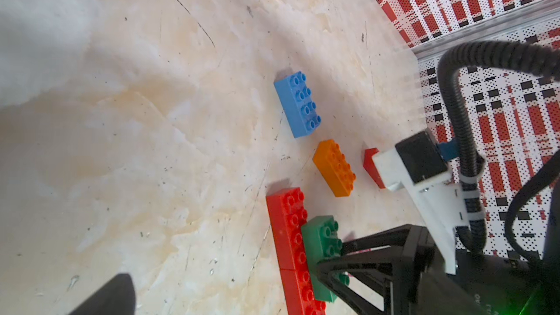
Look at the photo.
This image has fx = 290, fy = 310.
Would a leftward sideways sweep of the gripper, in the camera's view, be the direction that could clip the orange brick at (331,163)?
[1] no [2] yes
1

When the gripper slides sideways to push the green brick at (322,244), which side of the gripper trails, left or right, from the camera's view?
[1] right [2] left
2

If the photo is cropped starting at the lower edge, would the orange brick at (331,163) be removed before the blue brick at (293,92)?
[1] no [2] yes
2

